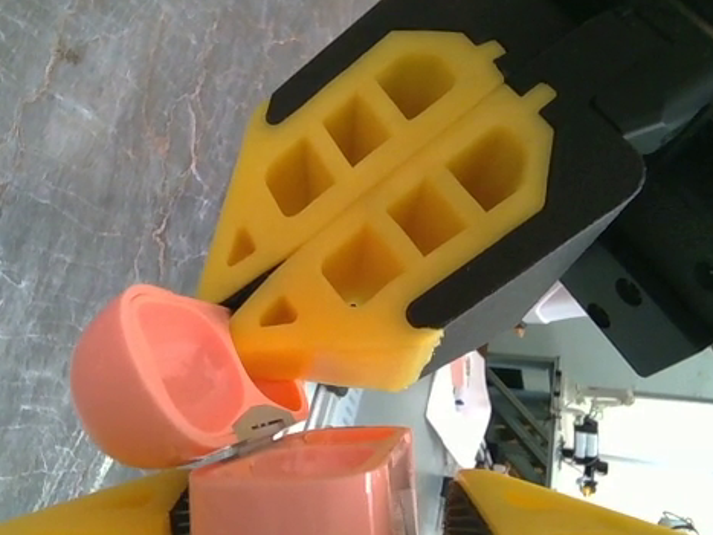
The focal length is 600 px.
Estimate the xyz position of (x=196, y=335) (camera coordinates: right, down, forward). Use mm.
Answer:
(-22, 9, 82)

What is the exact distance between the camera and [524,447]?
11.717ft

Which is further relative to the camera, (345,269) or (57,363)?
(57,363)

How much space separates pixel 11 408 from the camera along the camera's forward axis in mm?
220

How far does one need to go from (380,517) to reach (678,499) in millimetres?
3924

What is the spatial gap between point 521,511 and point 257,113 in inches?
2.91

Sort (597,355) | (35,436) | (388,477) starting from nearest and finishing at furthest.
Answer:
(388,477) → (35,436) → (597,355)

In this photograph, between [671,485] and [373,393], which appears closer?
[373,393]

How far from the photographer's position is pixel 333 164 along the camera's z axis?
9.7cm

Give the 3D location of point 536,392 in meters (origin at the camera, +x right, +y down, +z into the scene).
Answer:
(0.992, 0.690, 3.375)

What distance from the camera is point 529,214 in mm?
87

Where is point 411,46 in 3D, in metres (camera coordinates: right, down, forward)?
(0.009, -0.036, 0.098)

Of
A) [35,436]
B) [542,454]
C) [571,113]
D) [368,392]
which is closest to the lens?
[571,113]

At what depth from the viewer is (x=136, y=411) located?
61mm

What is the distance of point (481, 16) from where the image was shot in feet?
0.320

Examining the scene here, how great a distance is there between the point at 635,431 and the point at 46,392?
3557 millimetres

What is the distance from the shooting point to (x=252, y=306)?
0.312ft

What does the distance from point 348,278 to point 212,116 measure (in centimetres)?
26.5

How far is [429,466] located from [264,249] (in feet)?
2.443

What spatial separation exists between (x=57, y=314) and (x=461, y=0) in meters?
0.208

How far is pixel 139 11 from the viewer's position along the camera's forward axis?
280 mm

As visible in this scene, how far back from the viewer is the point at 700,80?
8.7 cm
